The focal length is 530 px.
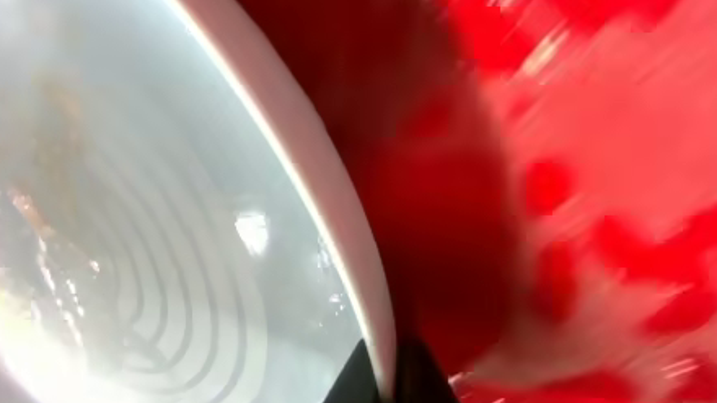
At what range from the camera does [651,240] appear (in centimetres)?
7.0

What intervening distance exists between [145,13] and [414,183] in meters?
0.051

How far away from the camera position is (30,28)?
97 mm

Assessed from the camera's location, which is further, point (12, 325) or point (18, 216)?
point (12, 325)

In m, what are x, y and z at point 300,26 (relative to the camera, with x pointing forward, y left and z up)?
(0.082, 0.009, 0.027)

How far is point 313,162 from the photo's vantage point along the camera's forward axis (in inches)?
3.19

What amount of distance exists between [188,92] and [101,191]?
0.116ft

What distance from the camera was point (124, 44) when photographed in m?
0.089

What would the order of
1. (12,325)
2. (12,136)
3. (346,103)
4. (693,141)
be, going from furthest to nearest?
(12,325), (12,136), (346,103), (693,141)

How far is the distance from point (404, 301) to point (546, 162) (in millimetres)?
36

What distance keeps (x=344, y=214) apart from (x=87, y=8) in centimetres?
5.6

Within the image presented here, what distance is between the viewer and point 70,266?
0.127 m

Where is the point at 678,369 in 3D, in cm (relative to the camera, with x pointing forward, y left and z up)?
(7.5, -4.7, -2.4)

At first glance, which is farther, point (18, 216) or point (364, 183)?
point (18, 216)

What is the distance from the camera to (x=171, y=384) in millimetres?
128

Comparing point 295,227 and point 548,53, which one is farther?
point 295,227

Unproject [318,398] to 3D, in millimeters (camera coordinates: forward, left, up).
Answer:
(110, 8, -39)

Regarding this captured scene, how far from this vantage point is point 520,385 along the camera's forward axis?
0.090 meters

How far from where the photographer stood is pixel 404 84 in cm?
7.7

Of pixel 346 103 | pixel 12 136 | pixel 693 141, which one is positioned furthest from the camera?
pixel 12 136

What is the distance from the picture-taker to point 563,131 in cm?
7.0

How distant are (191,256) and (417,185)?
4.9 cm

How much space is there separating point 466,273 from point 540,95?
32 mm
